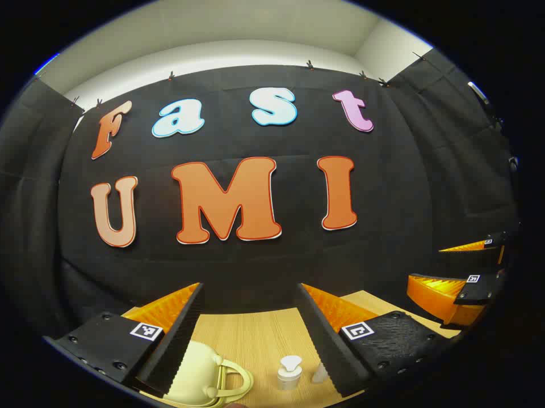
viewer distance to pixel x=354, y=125:
77.3 cm
lens-to-wooden table at x=250, y=334 distance:
50.3 cm
estimated depth of pixel x=259, y=270:
67.4 cm
the wooden table at x=250, y=334–pixel x=259, y=270 distance:
30.2 cm
